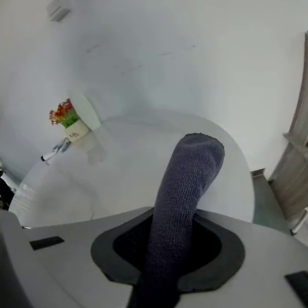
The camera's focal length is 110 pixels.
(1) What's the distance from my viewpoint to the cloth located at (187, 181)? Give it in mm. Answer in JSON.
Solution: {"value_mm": 87}
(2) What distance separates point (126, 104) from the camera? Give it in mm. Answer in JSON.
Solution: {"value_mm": 491}
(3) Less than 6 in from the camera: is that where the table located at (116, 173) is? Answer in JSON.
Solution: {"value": false}
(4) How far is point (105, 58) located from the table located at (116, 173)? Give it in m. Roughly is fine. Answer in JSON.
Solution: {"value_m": 0.45}
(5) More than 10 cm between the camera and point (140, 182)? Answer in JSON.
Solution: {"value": true}
